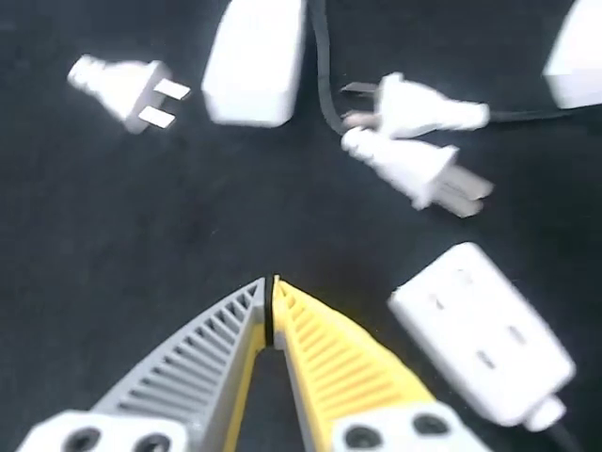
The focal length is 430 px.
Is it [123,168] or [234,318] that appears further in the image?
[123,168]

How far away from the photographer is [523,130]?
16.3cm

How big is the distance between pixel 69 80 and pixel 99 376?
0.393 feet

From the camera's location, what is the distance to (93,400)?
0.484 feet

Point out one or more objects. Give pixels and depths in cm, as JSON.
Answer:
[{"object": "outlet socket", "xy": [256, 58], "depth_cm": 15.3}]

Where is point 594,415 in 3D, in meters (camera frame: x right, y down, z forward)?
(0.098, 0.063, 0.137)

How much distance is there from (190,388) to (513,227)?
0.410 ft

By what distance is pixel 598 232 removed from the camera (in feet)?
0.50

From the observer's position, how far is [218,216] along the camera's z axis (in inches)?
6.37

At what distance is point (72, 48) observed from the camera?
184 millimetres

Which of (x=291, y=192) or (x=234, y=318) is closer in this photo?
(x=234, y=318)

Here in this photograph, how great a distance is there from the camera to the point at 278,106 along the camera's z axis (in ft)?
0.51

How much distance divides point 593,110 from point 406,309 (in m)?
0.11

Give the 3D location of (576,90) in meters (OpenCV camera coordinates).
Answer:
(0.100, -0.046, 0.150)

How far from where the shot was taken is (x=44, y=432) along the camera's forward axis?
0.225 ft

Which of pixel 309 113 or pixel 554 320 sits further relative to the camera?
pixel 309 113

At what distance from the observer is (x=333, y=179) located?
16.3 cm

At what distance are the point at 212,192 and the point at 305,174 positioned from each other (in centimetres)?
3.6
